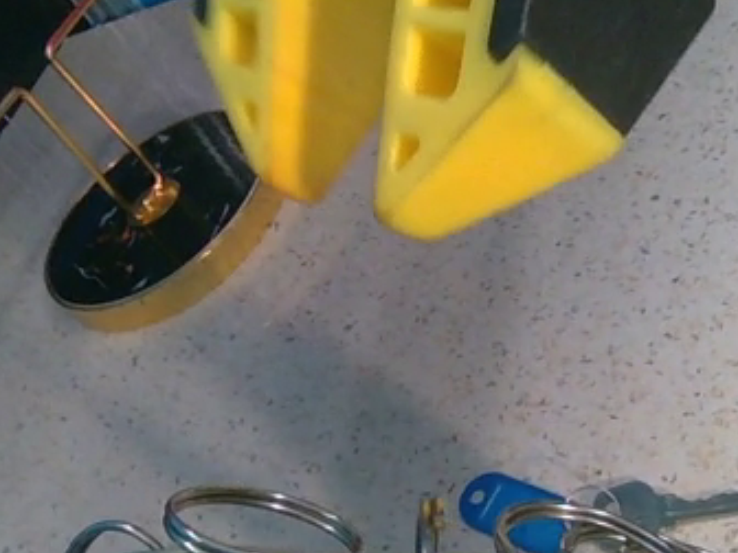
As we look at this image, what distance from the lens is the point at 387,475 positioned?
0.324 meters

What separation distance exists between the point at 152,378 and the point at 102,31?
46.2 centimetres

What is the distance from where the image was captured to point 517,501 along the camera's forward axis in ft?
0.941

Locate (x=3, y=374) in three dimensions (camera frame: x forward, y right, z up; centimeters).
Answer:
(49.8, -20.9, -5.7)

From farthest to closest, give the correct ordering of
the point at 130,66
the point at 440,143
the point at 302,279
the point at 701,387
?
the point at 130,66 > the point at 302,279 > the point at 701,387 > the point at 440,143

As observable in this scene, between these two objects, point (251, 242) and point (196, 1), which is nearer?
point (196, 1)

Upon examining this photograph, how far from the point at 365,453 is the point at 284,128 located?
202 millimetres

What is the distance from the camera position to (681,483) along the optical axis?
266 mm

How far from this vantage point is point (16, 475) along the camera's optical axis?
433 mm

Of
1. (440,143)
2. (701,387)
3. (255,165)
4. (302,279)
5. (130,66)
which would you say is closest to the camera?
(440,143)

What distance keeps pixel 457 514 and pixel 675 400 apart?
0.086 metres

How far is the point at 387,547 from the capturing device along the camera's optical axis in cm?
30.3

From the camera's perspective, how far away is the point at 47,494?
1.348ft

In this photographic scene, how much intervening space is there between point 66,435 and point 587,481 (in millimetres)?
270

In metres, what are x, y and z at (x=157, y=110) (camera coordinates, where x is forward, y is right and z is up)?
(0.628, -0.151, 0.118)

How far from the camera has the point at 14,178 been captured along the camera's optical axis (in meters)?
0.665

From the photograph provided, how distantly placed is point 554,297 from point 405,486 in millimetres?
97

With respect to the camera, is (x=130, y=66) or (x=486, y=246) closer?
(x=486, y=246)

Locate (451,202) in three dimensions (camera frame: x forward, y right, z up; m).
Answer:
(0.139, 0.013, 0.012)

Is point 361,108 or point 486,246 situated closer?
point 361,108

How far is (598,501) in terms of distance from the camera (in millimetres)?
276

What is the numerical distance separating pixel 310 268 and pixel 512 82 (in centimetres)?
31.4

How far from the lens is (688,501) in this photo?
0.262 meters
